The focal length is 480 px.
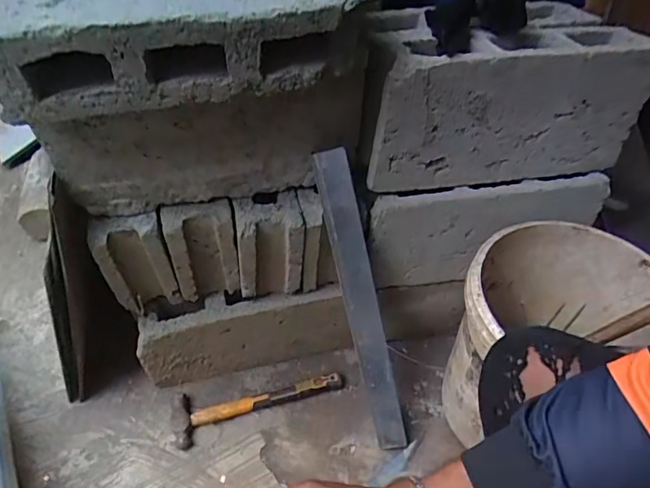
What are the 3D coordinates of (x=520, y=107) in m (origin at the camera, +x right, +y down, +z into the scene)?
(0.275, -0.192, 0.678)

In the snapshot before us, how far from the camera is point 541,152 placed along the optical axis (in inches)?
29.47

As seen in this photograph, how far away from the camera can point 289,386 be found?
0.913 meters

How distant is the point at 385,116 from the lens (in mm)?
627

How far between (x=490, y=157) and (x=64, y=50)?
568 mm

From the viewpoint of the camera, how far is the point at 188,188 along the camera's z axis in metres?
0.678

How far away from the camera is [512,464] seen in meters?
0.345

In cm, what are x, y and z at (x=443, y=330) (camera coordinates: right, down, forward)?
(24.5, 17.8, 100.2)

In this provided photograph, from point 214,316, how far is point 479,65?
555mm

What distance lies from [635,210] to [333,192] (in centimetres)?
114.6

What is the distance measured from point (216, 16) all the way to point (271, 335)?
0.580 m

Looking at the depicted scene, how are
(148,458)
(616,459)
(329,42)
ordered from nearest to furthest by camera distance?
1. (616,459)
2. (329,42)
3. (148,458)

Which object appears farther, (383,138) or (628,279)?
(628,279)

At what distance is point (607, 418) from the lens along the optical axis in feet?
1.092

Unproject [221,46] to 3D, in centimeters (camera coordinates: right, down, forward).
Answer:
(-10.0, -19.0, 46.5)

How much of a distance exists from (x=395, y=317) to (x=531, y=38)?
52.0cm

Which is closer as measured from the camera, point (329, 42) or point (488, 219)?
point (329, 42)

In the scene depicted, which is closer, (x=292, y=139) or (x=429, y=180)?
(x=292, y=139)

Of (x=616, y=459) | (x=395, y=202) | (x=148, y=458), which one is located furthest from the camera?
(x=148, y=458)

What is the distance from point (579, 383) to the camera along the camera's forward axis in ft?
1.160

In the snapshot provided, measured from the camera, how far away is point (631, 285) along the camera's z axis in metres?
0.778

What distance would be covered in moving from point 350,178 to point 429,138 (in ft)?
0.401

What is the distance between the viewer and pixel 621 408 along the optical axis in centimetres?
33.1
